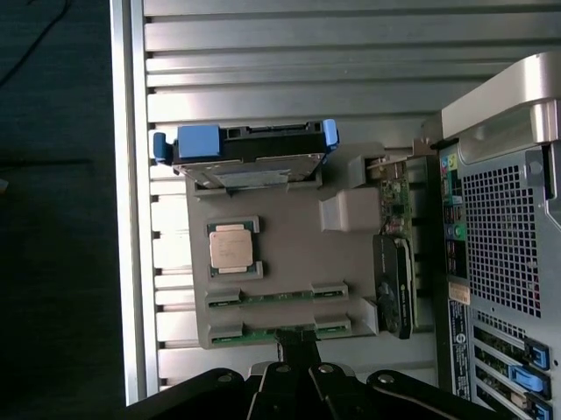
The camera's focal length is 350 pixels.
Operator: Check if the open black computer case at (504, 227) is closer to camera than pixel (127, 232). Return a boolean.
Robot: True
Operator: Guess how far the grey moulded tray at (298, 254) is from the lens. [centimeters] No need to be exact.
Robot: 37
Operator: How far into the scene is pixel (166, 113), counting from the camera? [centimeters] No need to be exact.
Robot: 38
